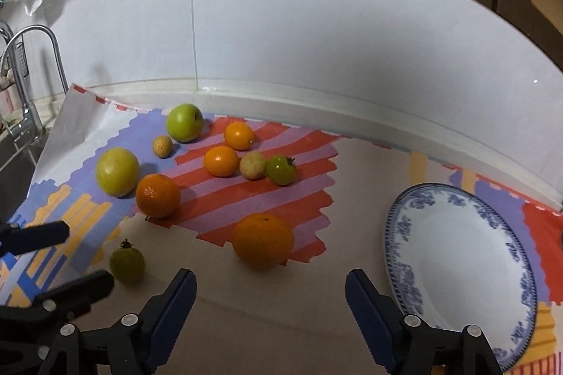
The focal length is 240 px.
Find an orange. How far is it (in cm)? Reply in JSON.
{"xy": [263, 241], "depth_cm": 15.0}
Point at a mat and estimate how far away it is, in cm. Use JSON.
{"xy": [252, 311], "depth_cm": 14.6}
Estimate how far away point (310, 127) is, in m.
0.289
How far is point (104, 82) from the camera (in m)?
0.332
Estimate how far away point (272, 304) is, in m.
0.150
